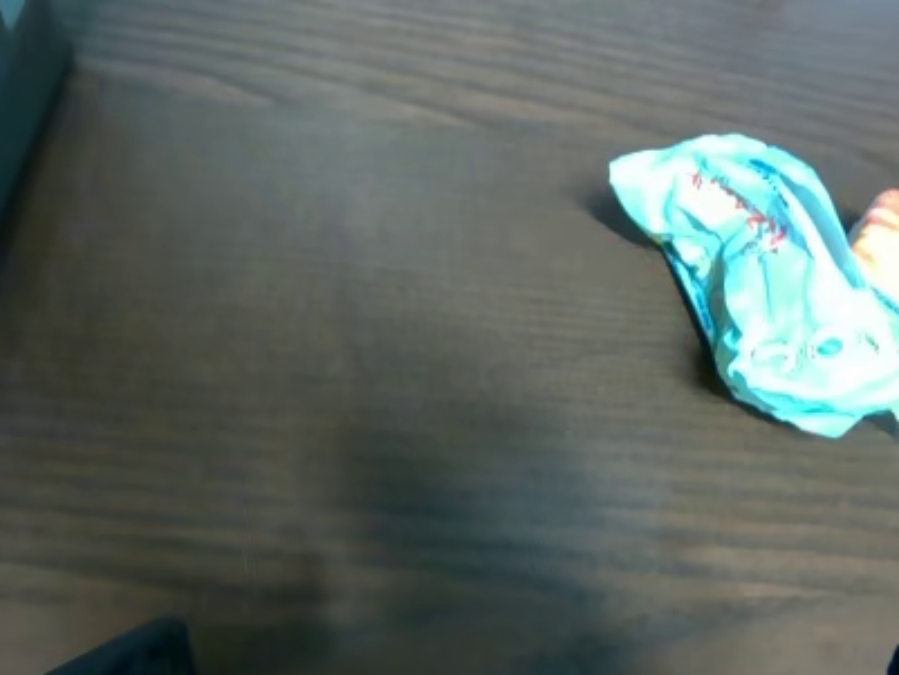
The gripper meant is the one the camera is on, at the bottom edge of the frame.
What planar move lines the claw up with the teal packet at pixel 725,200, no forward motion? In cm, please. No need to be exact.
Right: 6 centimetres and up: 3 centimetres
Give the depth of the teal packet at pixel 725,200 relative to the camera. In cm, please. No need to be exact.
About 22 centimetres
